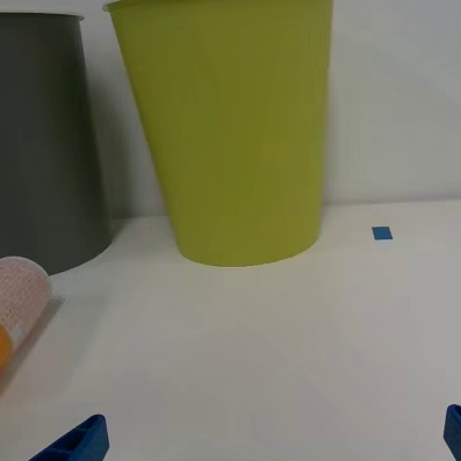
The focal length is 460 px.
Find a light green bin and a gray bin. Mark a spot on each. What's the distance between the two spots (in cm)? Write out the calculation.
Light green bin: pixel (232, 122), depth ≈ 37.1 cm
Gray bin: pixel (44, 141), depth ≈ 40.5 cm
Offset across the image ≈ 17.2 cm
Depth offset = 40.5 - 37.1 = 3.4 cm
Distance = √(offset across the image² + depth offset²) = √(17.2² + 3.4²) = 17.5 cm
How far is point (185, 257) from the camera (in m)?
0.474
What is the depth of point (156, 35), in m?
0.339
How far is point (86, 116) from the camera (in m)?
0.448
